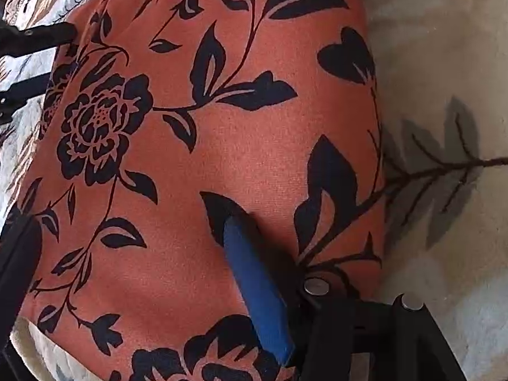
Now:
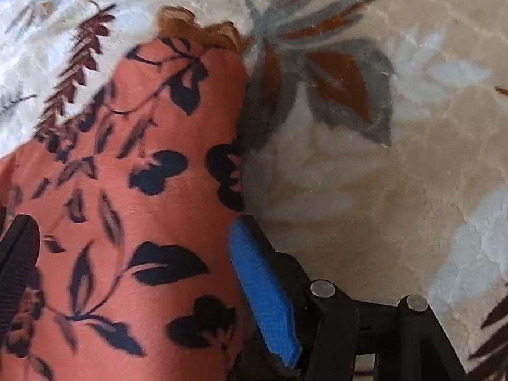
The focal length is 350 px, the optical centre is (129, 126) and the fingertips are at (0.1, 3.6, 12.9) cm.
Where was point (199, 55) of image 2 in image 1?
out of view
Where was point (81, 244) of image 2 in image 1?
[201, 31]
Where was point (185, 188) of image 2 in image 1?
out of view
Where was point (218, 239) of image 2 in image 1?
out of view
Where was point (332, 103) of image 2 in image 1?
out of view
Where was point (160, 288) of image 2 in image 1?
[304, 18]
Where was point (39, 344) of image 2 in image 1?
[137, 156]
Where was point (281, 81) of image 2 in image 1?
out of view
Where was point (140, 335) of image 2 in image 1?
[288, 73]
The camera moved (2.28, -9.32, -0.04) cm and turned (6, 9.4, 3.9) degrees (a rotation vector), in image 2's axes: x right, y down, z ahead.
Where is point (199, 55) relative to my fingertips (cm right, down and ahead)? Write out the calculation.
In image 1: out of view, so can't triangulate
Estimated depth ≈ 16.2 cm
Right of the camera = (x − centre x) × depth / focal length = (199 − 129) × 16.2 / 350 = 3.2 cm
Down from the camera = (y − centre y) × depth / focal length = (55 − 126) × 16.2 / 350 = -3.3 cm
From the fingertips = (right, down, depth) − fingertips = (3.2, -3.3, 16.2) − (0.1, 3.6, 12.9) = (3.1, -6.9, 3.3) cm
Between the fingers? no
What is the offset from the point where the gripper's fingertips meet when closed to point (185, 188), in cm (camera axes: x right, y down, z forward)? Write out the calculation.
In image 1: out of view, so can't triangulate
Estimated depth ≈ 13.7 cm
Right of the camera = (x − centre x) × depth / focal length = (185 − 129) × 13.7 / 350 = 2.2 cm
Down from the camera = (y − centre y) × depth / focal length = (188 − 126) × 13.7 / 350 = 2.4 cm
From the fingertips = (right, down, depth) − fingertips = (2.2, 2.4, 13.7) − (0.1, 3.6, 12.9) = (2.1, -1.2, 0.8) cm
Between the fingers? maybe
